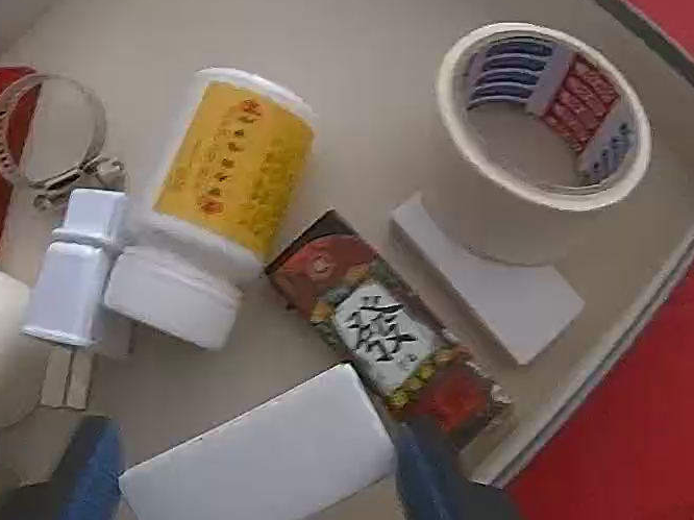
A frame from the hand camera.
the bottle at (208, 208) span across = 3 centimetres
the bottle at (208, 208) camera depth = 14 centimetres
